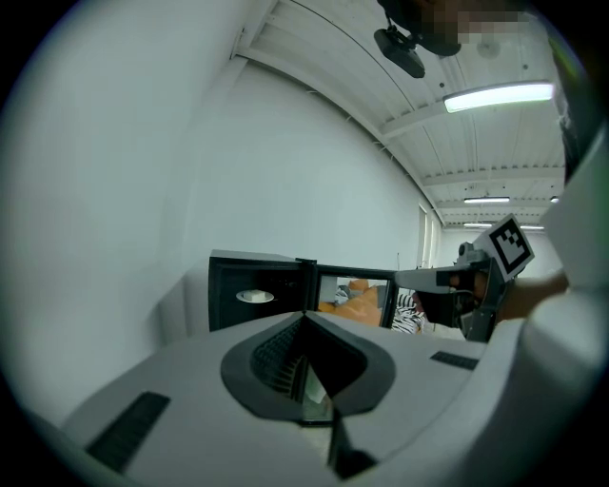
Between the plate @ 254,299 and the spot at 276,132, the distance is 1.2m.
The Euclidean distance from the spot at 326,277 to the spot at 372,151 measures 2.0m.
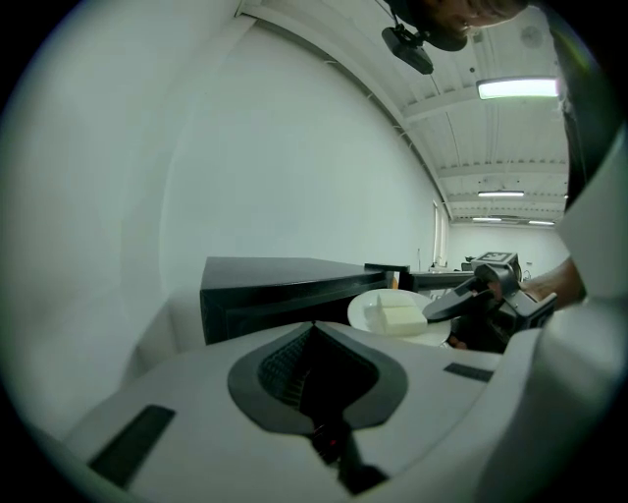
Between the spot at 185,259 and the blocks @ 397,317, the distance is 0.6m.
The Euclidean distance from the spot at 323,161 to the spot at 315,133 measures 0.2m.
